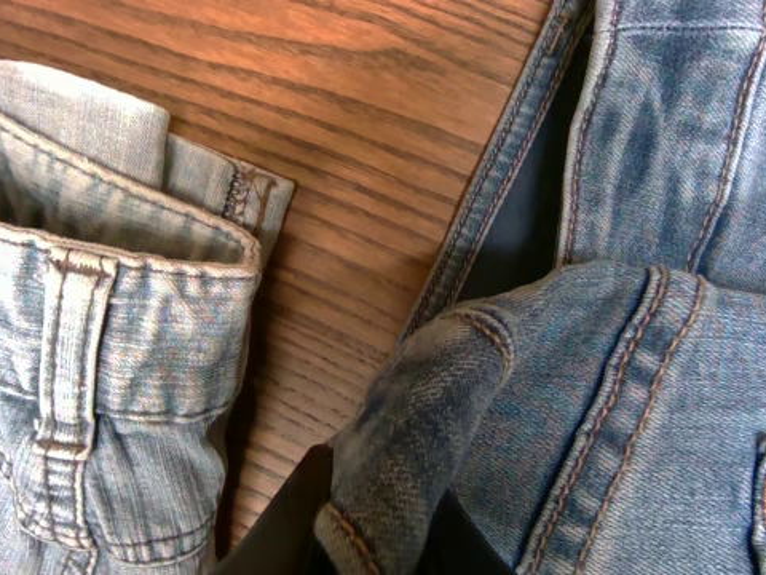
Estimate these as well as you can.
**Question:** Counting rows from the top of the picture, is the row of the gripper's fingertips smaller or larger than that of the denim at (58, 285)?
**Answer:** larger

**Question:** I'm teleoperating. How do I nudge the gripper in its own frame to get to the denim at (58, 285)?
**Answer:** 63 mm to the left, 27 mm up, 24 mm forward

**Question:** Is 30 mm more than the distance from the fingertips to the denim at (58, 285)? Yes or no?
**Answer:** no

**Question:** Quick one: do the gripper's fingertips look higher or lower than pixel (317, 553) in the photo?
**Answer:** higher

